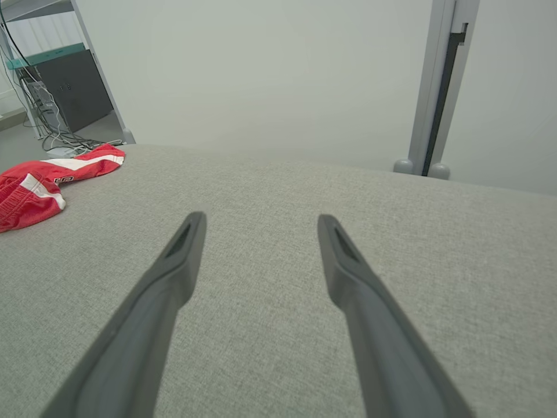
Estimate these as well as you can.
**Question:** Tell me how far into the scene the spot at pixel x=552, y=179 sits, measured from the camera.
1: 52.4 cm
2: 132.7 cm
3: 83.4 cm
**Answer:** 1: 52.4 cm

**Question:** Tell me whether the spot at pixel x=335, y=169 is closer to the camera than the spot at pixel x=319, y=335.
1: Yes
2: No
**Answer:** 2: No

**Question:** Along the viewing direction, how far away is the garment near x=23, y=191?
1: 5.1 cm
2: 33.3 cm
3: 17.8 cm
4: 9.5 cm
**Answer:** 2: 33.3 cm

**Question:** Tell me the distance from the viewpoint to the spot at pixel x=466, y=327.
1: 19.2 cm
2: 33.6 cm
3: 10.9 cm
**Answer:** 1: 19.2 cm

